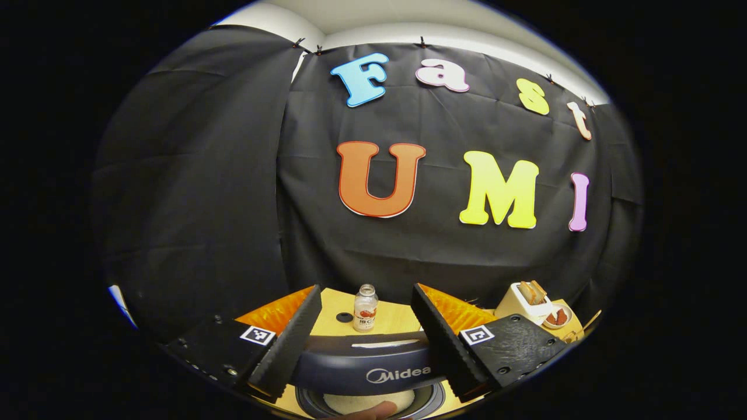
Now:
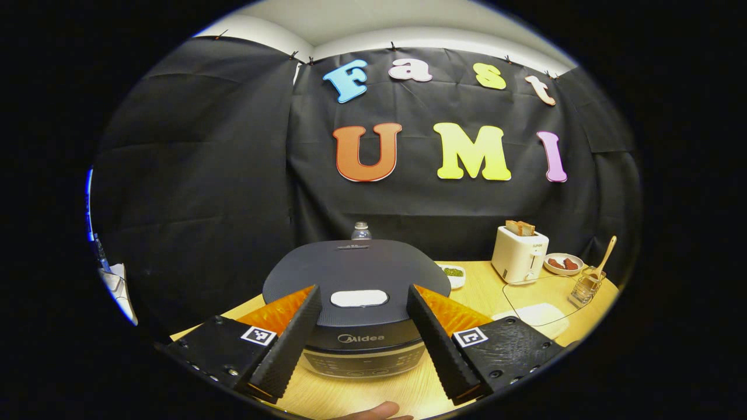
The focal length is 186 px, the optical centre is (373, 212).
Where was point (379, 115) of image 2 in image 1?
[398, 131]
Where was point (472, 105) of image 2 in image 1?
[511, 132]
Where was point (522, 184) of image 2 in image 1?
[544, 232]
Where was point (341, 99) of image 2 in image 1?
[351, 102]
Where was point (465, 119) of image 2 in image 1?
[501, 150]
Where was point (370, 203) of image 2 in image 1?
[377, 243]
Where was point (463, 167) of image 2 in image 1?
[489, 210]
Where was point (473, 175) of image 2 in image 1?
[497, 221]
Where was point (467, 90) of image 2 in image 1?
[508, 110]
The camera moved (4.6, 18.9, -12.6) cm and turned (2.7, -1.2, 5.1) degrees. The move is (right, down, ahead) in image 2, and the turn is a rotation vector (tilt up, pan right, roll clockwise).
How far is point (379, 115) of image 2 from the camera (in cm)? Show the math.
In image 1: (398, 131)
Lens distortion: too large to triangulate
Depth by eye ≈ 72.3 cm
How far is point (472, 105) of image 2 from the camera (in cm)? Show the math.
In image 1: (511, 132)
Lens distortion: too large to triangulate
Depth by eye ≈ 62.1 cm
